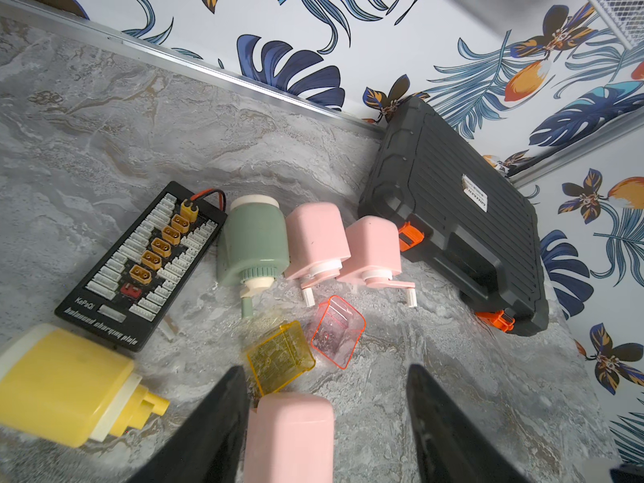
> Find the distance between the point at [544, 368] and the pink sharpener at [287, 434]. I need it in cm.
55.7 centimetres.
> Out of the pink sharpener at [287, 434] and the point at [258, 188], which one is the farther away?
The point at [258, 188].
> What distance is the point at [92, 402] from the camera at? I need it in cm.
16.1 centimetres.
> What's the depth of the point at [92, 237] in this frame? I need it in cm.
25.3 centimetres.
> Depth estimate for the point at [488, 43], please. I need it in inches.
16.4 inches.
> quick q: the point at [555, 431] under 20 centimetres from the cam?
No.
